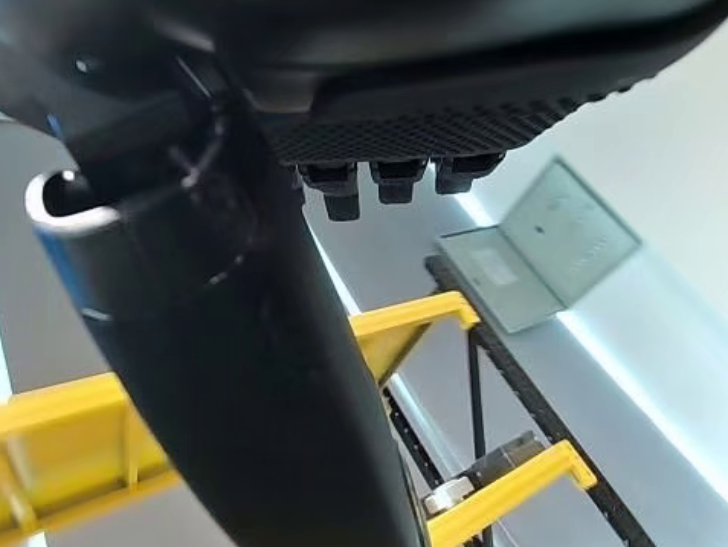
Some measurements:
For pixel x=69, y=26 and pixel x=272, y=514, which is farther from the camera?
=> pixel x=272, y=514
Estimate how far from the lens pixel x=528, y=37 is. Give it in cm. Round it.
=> 5 centimeters
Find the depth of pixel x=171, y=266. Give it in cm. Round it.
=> 5 centimeters
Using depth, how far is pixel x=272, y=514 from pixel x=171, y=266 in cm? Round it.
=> 4 centimeters
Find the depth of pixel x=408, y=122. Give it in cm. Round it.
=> 6 centimeters
